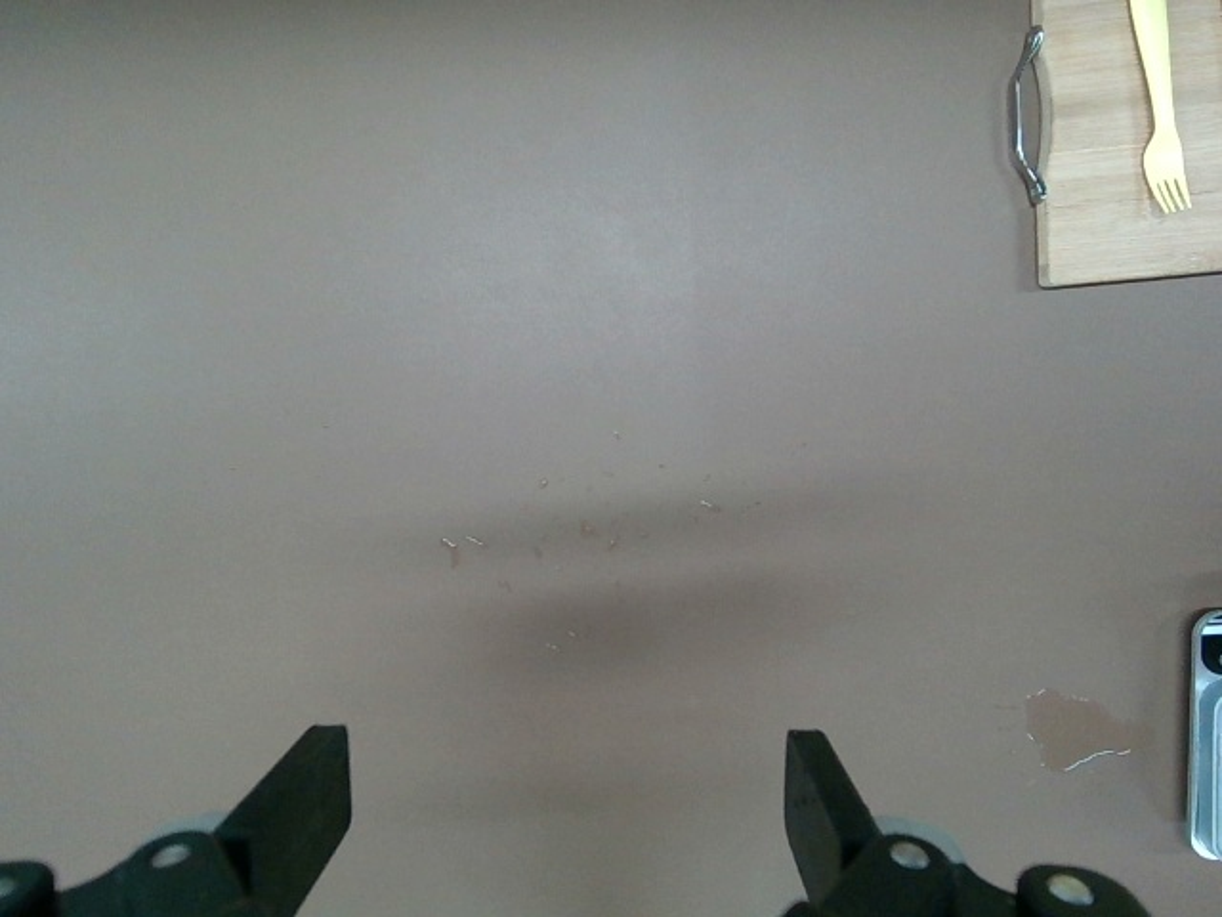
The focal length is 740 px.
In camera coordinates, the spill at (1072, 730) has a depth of 23.3 inches.
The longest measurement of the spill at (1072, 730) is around 3.5 inches.
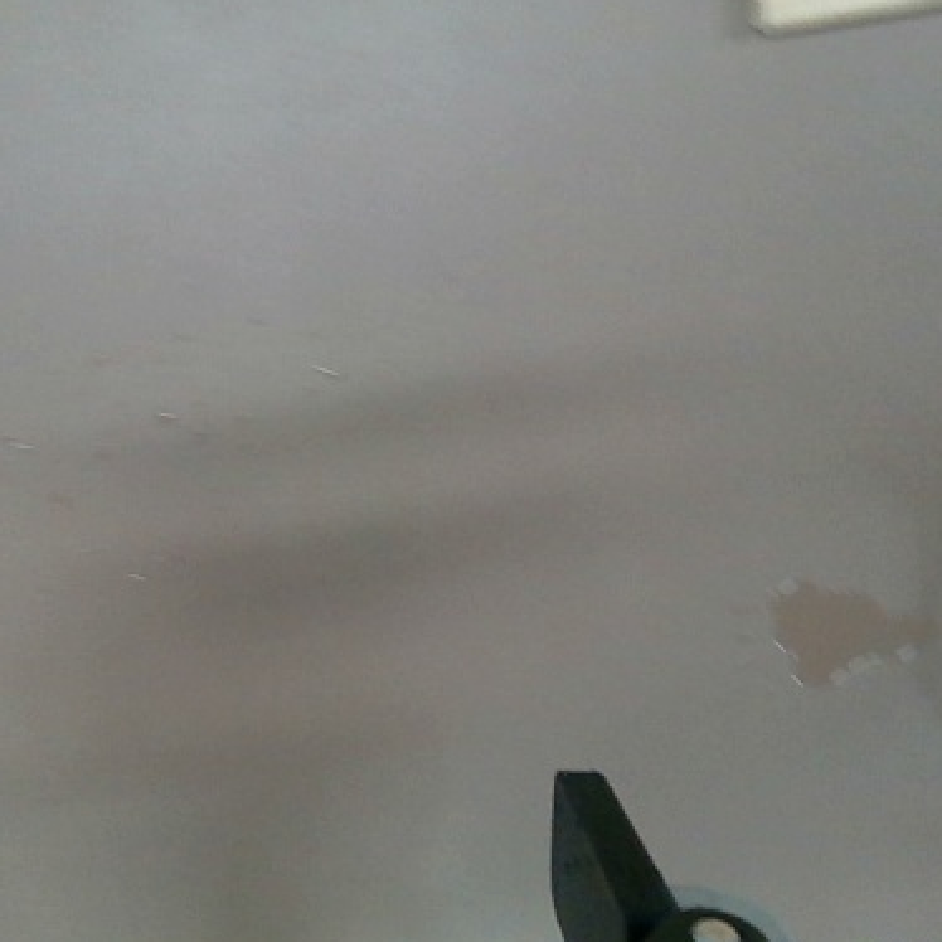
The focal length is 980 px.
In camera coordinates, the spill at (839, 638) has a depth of 23.4 inches.
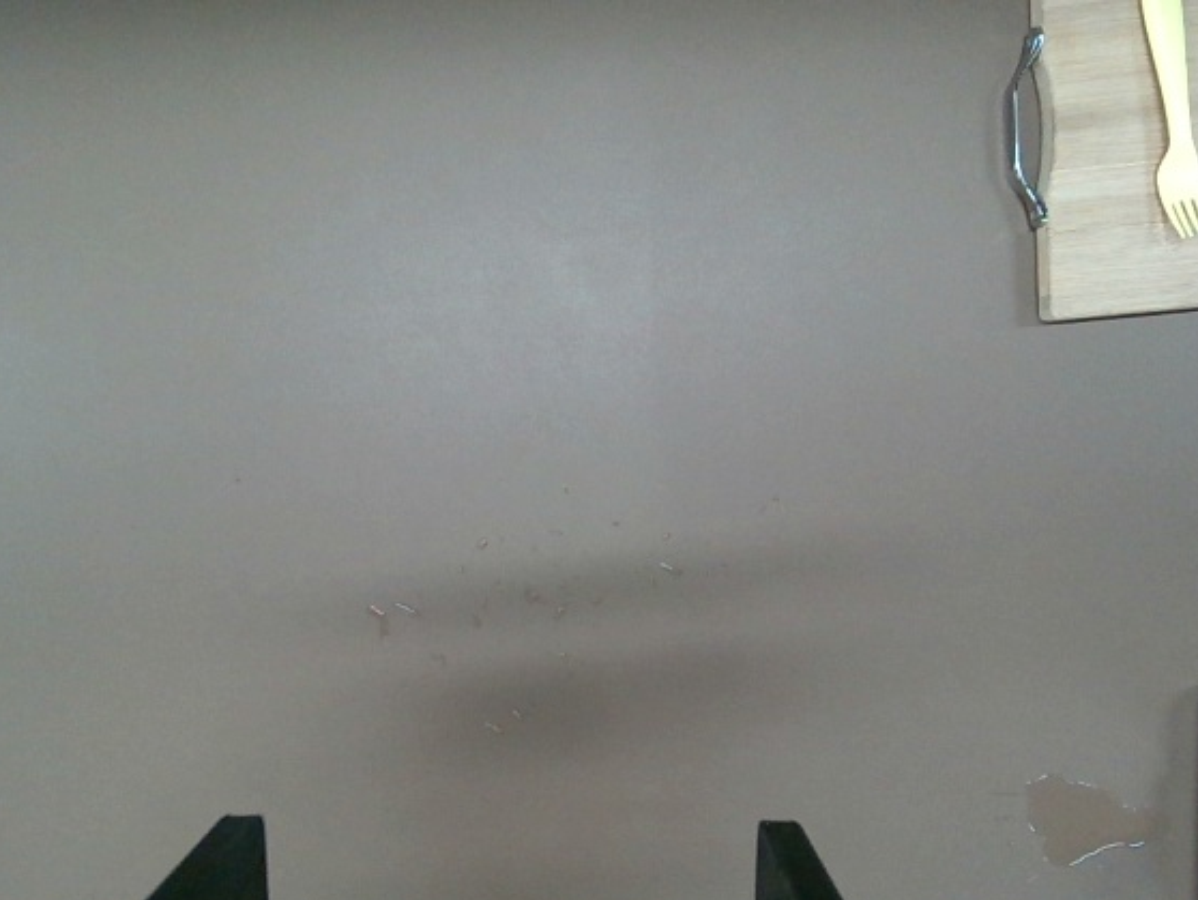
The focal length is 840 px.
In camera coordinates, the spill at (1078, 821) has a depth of 23.3 inches.
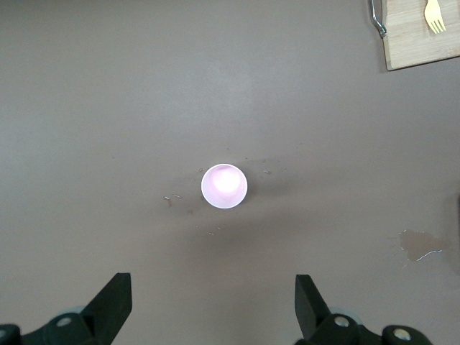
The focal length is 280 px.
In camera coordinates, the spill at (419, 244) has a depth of 22.3 inches.
